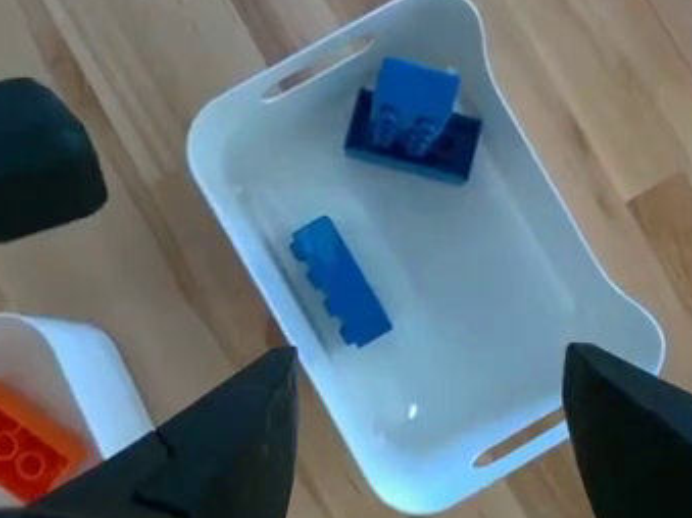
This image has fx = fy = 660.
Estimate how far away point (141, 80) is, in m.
0.354
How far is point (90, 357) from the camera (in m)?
0.304
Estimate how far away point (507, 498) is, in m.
0.351
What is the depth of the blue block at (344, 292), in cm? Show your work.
Physical span ~ 6.3 cm
Endpoints: (306, 227), (372, 339)
Span in pixels = sqrt((372 - 306)**2 + (339 - 227)**2) = 130 px
Distance from the camera = focal length * physical span / span in pixels = 660 * 6.3 / 130 = 32.0 cm
